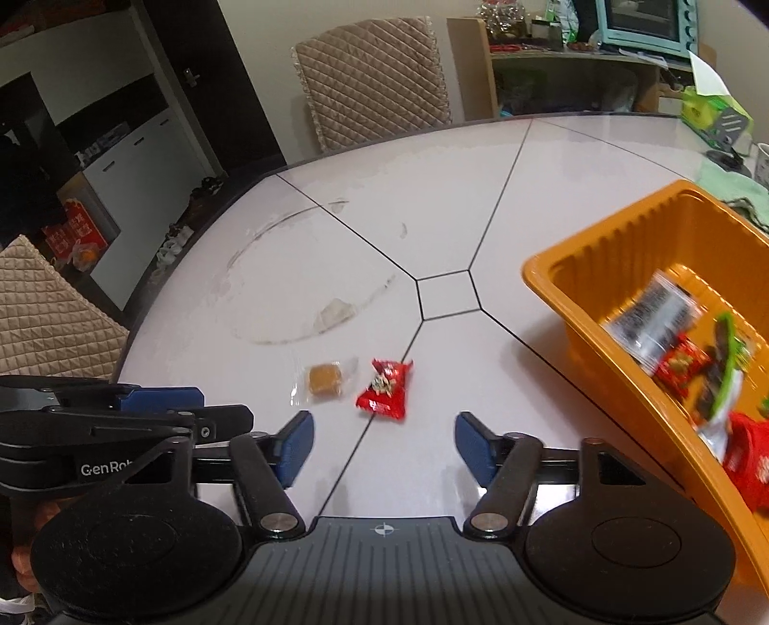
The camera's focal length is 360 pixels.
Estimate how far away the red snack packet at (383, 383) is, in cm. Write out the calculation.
Physical span ~ 3.4 cm
Edges: (379, 414), (387, 361)
Apparent span = sqrt((387 - 379)**2 + (414 - 361)**2) = 54 px
Distance = focal length * physical span / apparent span = 360 * 3.4 / 54 = 22.7 cm
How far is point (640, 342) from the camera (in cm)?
18.1
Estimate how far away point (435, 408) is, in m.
0.223
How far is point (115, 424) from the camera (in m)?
0.103
